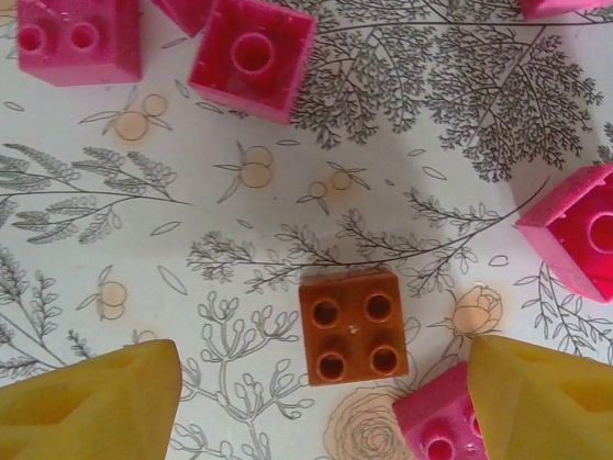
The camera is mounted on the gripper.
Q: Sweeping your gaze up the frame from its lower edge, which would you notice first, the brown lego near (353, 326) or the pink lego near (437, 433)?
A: The pink lego.
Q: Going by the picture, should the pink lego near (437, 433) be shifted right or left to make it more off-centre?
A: Right.
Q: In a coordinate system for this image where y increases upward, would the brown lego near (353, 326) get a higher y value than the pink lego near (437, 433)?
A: Yes.
